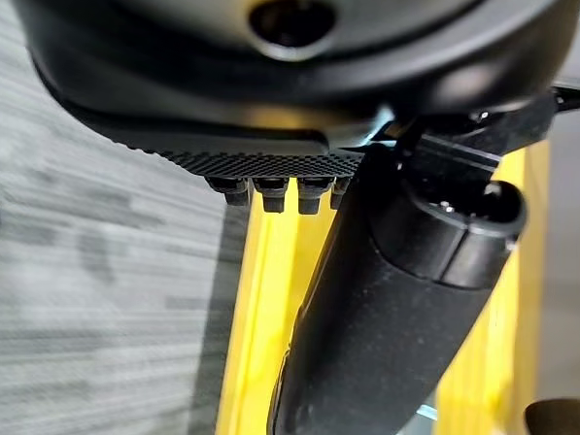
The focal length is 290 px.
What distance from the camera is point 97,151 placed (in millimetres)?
565

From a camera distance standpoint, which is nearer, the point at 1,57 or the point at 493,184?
the point at 493,184

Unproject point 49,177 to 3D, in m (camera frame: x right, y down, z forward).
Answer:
(-0.414, -0.068, 0.517)

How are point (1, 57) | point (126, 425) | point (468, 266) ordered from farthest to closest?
point (126, 425)
point (1, 57)
point (468, 266)

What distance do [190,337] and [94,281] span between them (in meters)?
0.246

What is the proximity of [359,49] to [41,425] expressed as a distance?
0.750 m

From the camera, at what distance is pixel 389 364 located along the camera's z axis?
0.236 feet

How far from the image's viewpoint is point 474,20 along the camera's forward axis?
0.042 meters

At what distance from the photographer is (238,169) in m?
0.093

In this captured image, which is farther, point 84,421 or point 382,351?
point 84,421

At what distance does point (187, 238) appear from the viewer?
0.683m

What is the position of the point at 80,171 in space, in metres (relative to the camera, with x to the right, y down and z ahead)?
(-0.381, -0.082, 0.547)

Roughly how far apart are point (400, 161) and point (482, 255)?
0.025 metres

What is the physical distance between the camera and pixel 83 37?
0.046 metres

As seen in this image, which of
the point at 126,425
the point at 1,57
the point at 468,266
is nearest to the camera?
the point at 468,266

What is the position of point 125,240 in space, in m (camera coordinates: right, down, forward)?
(-0.328, 0.048, 0.595)

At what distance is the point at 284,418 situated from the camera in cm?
8.7

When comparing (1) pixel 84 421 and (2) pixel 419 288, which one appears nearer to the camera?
(2) pixel 419 288

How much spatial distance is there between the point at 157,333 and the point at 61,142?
1.361ft

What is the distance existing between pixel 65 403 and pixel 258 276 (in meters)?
0.418

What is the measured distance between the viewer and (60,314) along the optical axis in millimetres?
524

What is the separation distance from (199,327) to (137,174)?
1.235ft

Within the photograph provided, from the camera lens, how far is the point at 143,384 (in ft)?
2.019
